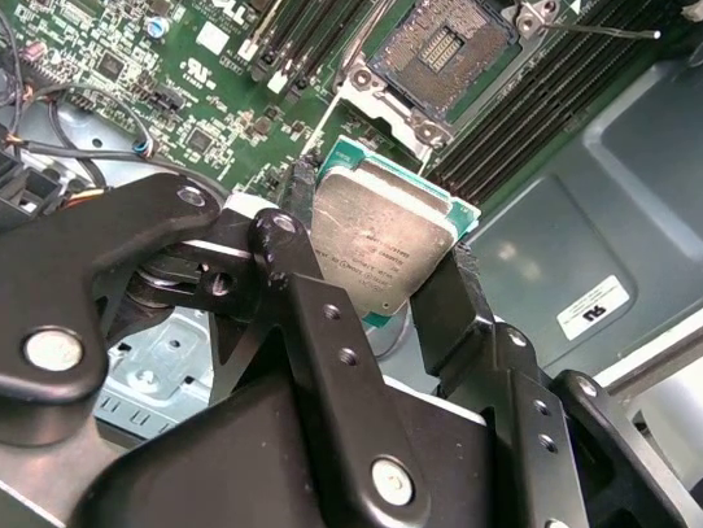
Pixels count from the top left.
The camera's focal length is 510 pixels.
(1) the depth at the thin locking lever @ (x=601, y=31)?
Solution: Maybe 23.2 cm.
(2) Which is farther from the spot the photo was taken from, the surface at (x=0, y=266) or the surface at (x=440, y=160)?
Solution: Probably the surface at (x=440, y=160).
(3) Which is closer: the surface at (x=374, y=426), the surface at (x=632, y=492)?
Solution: The surface at (x=374, y=426), it seems.
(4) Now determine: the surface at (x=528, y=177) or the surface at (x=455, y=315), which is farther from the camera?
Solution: The surface at (x=528, y=177) is the more distant one.
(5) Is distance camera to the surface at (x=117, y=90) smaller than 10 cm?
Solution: no
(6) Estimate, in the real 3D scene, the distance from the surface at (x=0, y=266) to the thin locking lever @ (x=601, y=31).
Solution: Straight line: 25.3 cm.
